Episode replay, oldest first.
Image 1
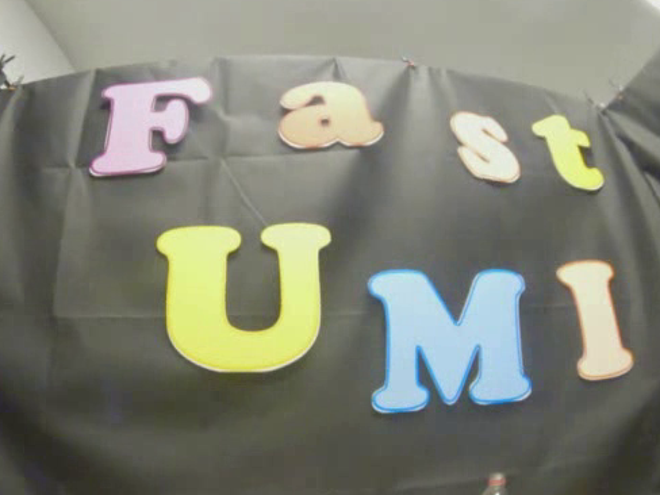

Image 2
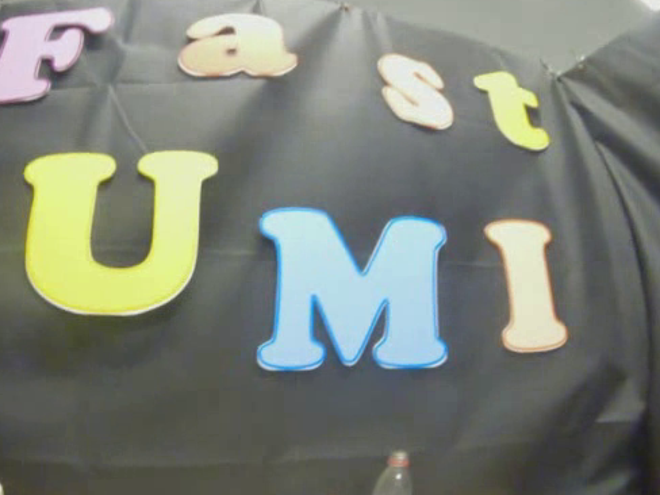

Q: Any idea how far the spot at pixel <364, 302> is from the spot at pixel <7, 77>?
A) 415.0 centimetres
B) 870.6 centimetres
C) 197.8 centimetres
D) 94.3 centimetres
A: D
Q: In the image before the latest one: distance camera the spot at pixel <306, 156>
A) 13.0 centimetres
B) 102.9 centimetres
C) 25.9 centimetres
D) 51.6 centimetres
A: B
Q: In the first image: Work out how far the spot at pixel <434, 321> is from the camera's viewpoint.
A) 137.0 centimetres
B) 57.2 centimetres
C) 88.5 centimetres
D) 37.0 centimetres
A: C
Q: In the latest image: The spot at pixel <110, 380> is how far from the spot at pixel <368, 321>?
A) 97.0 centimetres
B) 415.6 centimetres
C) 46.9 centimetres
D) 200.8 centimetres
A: C
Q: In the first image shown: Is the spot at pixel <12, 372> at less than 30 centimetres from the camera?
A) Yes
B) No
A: B
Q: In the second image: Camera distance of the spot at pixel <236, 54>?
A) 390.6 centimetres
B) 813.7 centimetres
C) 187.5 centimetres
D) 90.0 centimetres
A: D
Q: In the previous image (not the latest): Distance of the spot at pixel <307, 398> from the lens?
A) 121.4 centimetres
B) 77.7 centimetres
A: B
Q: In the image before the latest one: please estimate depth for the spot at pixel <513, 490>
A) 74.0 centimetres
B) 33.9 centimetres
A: A
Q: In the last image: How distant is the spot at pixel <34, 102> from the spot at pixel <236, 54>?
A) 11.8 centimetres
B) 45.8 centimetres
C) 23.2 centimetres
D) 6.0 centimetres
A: B
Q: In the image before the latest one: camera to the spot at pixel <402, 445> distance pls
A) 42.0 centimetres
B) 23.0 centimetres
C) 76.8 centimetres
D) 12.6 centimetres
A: C
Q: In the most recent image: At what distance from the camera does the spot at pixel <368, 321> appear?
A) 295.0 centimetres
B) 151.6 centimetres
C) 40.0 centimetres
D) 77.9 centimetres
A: D
